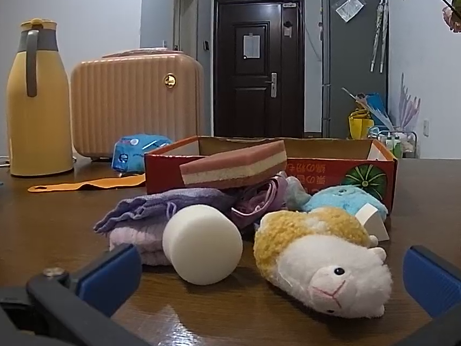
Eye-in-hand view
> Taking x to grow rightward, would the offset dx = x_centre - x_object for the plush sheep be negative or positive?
Negative.
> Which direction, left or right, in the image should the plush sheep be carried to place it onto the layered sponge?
Left.
